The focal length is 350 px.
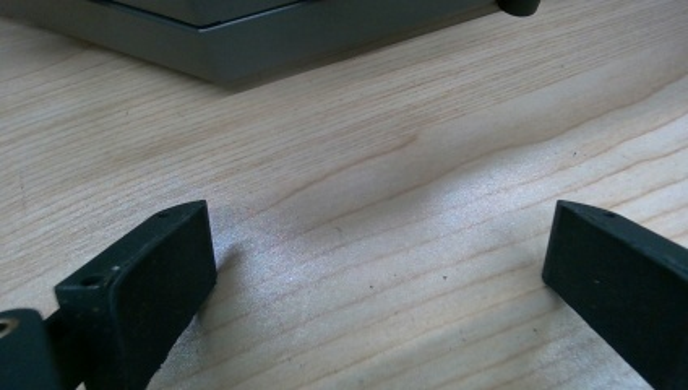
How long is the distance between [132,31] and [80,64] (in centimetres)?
4.3

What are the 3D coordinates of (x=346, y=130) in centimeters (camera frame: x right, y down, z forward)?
(0.1, -2.2, 12.0)

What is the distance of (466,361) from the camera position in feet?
0.288

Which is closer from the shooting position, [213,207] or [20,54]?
[213,207]

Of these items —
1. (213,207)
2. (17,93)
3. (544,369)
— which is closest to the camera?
(544,369)

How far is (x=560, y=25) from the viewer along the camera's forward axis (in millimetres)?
143

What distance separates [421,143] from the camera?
0.117 metres

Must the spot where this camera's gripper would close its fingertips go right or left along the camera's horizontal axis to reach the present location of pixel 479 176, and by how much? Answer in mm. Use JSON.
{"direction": "right", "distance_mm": 33}

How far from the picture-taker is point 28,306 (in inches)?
3.72

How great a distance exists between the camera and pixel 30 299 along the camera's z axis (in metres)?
0.095

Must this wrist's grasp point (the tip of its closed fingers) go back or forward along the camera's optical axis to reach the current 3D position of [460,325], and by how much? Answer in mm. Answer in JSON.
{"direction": "back", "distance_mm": 22}

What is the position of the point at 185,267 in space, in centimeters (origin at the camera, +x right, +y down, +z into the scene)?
(-3.3, 1.5, 7.2)

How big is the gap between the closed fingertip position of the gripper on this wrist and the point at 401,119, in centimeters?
3.6

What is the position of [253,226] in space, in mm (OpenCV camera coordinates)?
(-27, 9, 104)

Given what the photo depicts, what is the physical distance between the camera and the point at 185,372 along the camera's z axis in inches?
3.43

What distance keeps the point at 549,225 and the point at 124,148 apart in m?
0.137

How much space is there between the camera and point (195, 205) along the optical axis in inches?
3.13

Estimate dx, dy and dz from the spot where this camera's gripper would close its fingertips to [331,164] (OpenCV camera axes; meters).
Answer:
(-0.014, -0.017, 0.000)

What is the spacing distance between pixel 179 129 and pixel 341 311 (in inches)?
3.22

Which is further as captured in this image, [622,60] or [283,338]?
[622,60]

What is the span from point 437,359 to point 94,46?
165mm

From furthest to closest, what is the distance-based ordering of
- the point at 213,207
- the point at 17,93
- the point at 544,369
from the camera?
the point at 17,93
the point at 213,207
the point at 544,369

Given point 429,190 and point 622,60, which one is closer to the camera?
point 429,190

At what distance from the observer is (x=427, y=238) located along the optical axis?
4.03 inches

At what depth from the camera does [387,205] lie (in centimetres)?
10.7

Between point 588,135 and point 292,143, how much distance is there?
100 mm
